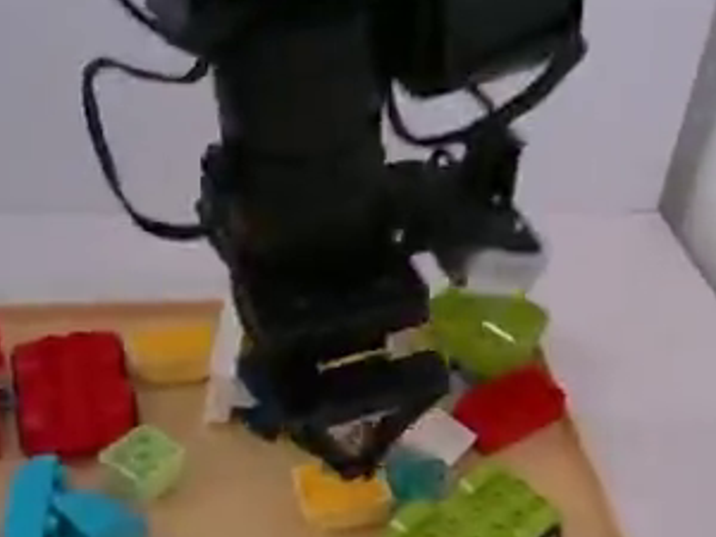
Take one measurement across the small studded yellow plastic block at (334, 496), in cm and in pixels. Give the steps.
True size: about 4.9 cm
Edges: (297, 496), (390, 496)
Size in the image = 390 - 297 = 93 px
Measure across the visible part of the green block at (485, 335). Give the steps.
True size: about 6.8 cm
Edges: (432, 329), (539, 342)
Size in the image = sqrt((539 - 432)^2 + (342 - 329)^2) = 108 px
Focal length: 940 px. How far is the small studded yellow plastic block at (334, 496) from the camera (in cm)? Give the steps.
Distance = focal length * true size / size in the image = 940 * 4.9 / 93 = 49.5 cm
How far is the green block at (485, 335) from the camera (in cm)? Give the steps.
Distance = focal length * true size / size in the image = 940 * 6.8 / 108 = 59.2 cm
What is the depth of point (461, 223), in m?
0.388
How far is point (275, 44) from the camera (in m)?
0.280
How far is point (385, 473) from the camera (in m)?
0.518
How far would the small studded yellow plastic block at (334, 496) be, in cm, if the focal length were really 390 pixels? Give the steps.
Distance = focal length * true size / size in the image = 390 * 4.9 / 93 = 20.5 cm
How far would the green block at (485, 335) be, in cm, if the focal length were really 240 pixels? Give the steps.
Distance = focal length * true size / size in the image = 240 * 6.8 / 108 = 15.1 cm
